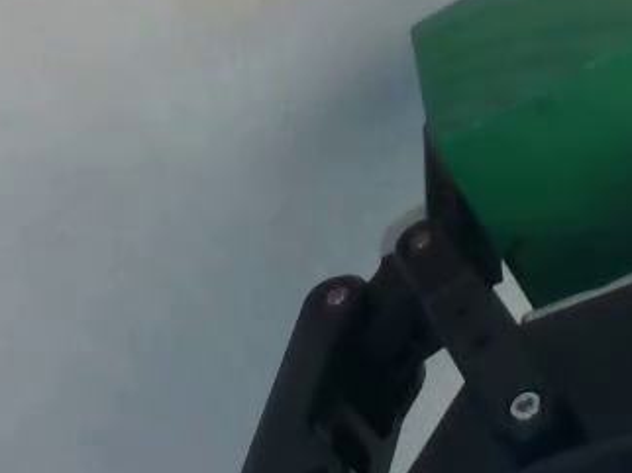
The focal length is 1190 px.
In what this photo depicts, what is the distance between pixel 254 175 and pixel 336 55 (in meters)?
0.046

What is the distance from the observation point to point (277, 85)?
34.3cm

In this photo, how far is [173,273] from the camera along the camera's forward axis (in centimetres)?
37.8

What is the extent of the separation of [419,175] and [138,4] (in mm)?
93

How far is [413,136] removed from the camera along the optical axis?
13.70 inches

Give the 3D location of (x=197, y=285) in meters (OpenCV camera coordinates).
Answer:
(-0.038, 0.016, 0.381)

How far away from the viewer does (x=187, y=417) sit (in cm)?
40.9

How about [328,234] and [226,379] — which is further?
[226,379]

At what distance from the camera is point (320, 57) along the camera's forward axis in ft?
1.108

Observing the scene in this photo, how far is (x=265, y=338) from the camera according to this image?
1.277 ft

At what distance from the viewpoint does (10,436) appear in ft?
1.371

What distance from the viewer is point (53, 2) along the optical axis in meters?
0.335

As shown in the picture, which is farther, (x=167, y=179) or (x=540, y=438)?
(x=167, y=179)

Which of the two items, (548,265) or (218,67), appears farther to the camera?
(218,67)

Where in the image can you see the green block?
(576, 132)

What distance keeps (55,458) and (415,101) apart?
0.185m

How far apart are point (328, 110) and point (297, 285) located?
62 mm

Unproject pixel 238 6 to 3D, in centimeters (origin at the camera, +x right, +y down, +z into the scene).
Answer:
(-2.1, -6.3, 33.2)
